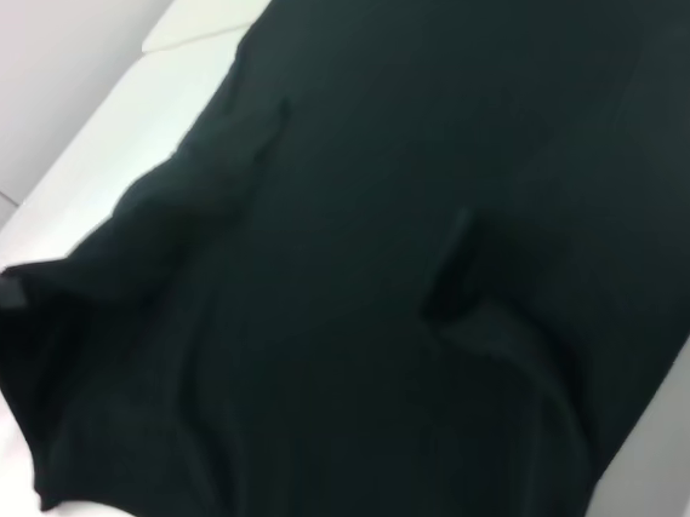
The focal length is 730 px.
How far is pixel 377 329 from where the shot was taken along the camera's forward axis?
34.4 centimetres

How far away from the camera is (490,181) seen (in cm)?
35.1

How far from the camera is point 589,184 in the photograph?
0.313 m

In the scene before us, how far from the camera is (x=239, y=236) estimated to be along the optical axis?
46.4 centimetres

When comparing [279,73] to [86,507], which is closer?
[86,507]

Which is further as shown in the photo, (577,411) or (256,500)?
(256,500)

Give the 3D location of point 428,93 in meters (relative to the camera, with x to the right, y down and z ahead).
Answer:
(0.048, -0.096, 0.428)

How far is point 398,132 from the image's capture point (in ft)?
1.393

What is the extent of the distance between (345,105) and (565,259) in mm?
225

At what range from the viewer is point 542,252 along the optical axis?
0.309m

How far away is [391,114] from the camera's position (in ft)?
1.445

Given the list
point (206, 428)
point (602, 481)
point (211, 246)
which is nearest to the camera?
point (602, 481)

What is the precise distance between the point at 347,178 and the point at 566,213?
0.152m

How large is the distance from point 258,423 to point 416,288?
0.102 metres

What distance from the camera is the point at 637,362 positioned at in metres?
0.262

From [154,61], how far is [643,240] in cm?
65.5

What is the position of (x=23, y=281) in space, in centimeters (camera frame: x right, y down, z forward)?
(-19.9, 1.4, 45.8)

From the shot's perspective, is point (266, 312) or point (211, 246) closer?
point (266, 312)

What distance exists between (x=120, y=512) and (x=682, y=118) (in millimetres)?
324

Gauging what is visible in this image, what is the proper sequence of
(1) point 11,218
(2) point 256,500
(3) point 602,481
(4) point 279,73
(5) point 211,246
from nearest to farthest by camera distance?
(3) point 602,481
(2) point 256,500
(5) point 211,246
(4) point 279,73
(1) point 11,218

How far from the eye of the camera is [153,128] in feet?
2.251

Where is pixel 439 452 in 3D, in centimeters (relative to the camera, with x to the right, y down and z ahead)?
(3.7, 7.6, 28.6)

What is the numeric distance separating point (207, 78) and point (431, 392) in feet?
1.522
